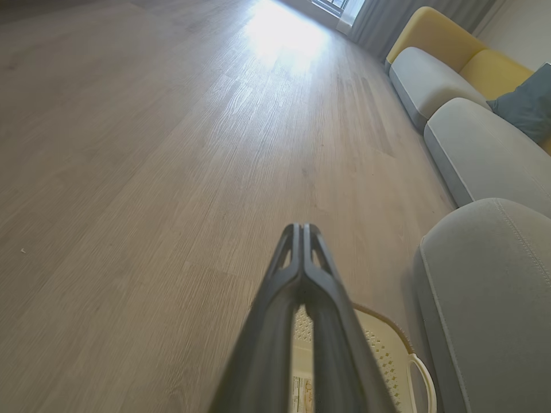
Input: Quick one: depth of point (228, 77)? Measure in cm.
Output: 120.3
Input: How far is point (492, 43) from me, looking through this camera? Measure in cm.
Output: 249.0
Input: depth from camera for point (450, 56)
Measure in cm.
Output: 230.4
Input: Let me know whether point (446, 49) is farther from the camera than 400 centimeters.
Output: No.
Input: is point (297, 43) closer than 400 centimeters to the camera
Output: Yes.
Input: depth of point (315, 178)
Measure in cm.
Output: 95.1
